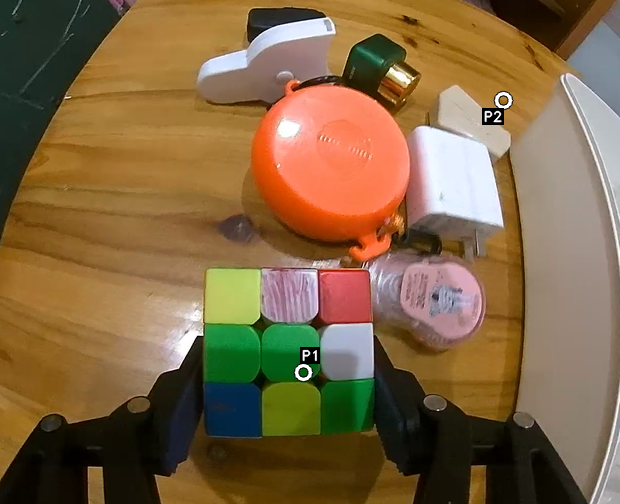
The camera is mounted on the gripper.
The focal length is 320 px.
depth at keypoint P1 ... 90 millimetres
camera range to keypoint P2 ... 233 millimetres
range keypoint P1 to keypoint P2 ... 299 millimetres
